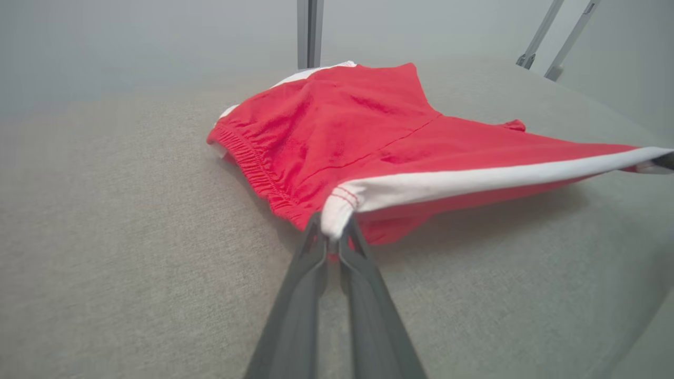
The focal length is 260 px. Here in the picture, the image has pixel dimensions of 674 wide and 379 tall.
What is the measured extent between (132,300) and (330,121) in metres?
0.202

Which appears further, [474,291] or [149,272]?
[474,291]

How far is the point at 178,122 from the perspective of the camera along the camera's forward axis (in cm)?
26.9

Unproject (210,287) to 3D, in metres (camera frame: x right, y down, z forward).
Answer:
(-0.079, 0.054, 0.159)

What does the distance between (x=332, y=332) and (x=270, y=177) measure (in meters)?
0.117

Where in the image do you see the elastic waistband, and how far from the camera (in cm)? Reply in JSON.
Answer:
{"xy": [253, 163], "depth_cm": 19.7}

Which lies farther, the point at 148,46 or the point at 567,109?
the point at 148,46

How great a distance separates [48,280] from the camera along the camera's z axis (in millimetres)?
150

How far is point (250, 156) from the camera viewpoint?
19.8 cm

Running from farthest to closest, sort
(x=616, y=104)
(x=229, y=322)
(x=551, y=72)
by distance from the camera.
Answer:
(x=551, y=72) > (x=616, y=104) > (x=229, y=322)

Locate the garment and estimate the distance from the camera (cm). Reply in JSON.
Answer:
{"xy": [358, 137], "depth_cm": 25.1}

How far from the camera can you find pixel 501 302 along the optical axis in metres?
0.181

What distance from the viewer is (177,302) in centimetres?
15.2

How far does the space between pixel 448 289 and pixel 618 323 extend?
0.133m

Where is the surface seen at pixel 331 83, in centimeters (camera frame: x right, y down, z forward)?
(-0.6, -14.6, 32.0)

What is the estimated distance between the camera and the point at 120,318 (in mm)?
143

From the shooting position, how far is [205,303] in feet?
0.503

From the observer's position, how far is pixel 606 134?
0.354 metres

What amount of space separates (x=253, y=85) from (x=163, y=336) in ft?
1.031
